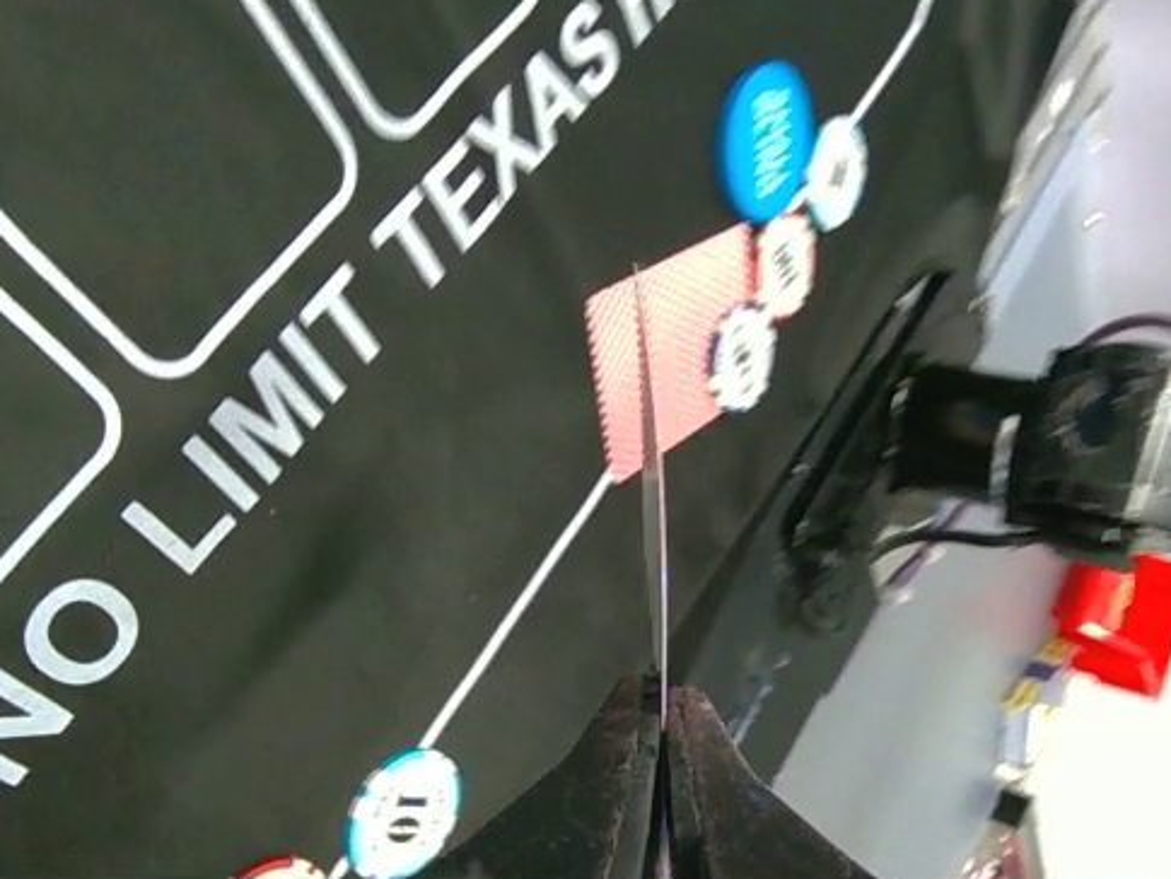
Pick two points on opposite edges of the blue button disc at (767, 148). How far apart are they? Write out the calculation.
Real size ≈ 5.1 cm
Edge pixels: (767, 61), (767, 220)
Apparent size = 220 − 61 = 159 px
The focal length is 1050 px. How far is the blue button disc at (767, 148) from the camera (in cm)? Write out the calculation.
Distance = focal length × real size ÷ apparent size = 1050 × 5.1 ÷ 159 = 33.7 cm
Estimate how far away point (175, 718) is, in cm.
23.3
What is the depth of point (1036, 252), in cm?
61.8
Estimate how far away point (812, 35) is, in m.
0.373
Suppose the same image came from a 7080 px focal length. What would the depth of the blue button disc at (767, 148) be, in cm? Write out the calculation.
Distance = focal length × real size ÷ apparent size = 7080 × 5.1 ÷ 159 = 227.1 cm
